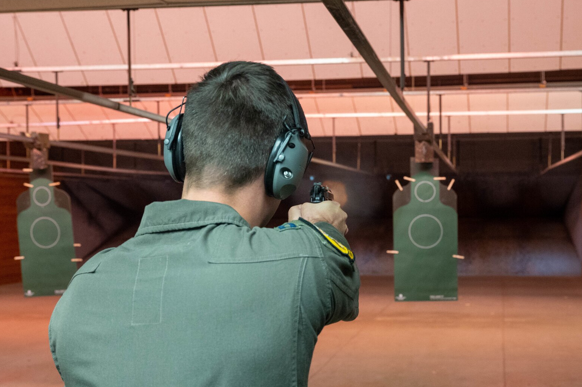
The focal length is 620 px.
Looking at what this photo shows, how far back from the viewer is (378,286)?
11.2 meters

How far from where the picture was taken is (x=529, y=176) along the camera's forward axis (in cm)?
1423

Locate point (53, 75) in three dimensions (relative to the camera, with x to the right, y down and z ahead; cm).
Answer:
(-312, -156, 842)

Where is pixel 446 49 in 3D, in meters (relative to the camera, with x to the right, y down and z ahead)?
(1.65, -1.53, 6.57)

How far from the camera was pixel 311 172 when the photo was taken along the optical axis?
14731 millimetres

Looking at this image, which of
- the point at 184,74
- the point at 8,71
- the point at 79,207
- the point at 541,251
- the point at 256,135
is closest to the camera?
the point at 256,135

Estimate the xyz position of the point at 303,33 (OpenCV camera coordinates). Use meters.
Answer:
(0.14, -1.75, 6.84)

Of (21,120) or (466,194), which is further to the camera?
(466,194)

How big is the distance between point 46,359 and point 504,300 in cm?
640

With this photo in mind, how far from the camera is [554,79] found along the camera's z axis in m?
9.43

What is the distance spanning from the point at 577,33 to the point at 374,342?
12.3 ft

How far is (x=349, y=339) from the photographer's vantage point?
6.85 metres

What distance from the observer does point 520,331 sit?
7.09m

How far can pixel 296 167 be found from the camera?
3.21 feet

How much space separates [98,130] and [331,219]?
10688 millimetres

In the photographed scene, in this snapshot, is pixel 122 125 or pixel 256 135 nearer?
pixel 256 135

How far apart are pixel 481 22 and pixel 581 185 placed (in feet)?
23.7

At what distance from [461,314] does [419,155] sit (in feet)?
9.40

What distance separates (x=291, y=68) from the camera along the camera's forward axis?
7364 millimetres

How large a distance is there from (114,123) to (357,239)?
6.84m

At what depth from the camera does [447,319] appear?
7.94m

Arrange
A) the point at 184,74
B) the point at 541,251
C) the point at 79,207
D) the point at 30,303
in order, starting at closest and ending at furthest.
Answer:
the point at 184,74, the point at 30,303, the point at 541,251, the point at 79,207

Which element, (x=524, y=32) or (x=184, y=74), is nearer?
(x=524, y=32)
